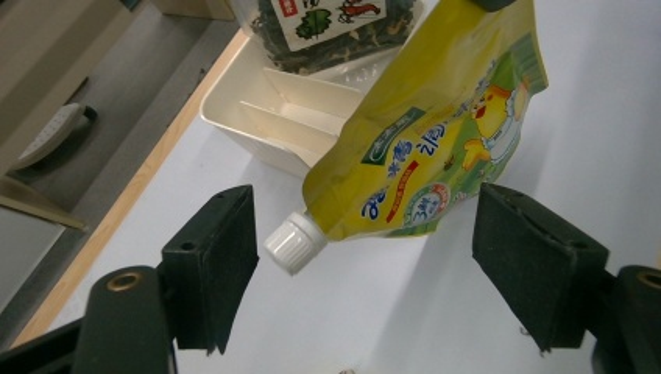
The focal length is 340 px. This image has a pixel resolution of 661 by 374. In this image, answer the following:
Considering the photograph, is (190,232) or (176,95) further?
(176,95)

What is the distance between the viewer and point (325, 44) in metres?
0.336

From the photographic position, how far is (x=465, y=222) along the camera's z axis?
0.288 meters

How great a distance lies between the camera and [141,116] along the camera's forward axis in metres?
1.540

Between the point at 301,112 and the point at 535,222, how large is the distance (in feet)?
1.126

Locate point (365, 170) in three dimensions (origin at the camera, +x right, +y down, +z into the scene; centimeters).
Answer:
(1.3, -0.7, 13.3)

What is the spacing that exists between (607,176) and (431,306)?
175 mm

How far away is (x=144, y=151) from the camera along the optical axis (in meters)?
1.425

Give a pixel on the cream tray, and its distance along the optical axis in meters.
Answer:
(265, 117), 0.346 meters

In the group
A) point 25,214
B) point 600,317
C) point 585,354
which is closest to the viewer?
point 600,317

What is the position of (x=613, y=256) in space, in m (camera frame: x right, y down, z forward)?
(0.206, 0.050, 0.245)

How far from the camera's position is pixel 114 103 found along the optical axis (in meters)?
1.652

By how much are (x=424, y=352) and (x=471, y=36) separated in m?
0.229

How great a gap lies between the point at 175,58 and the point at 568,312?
189.6 centimetres

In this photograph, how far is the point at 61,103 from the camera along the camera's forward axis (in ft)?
3.859

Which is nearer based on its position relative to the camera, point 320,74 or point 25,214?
point 320,74

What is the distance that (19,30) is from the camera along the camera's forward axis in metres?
1.031

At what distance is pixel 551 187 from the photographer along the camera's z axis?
0.278 meters
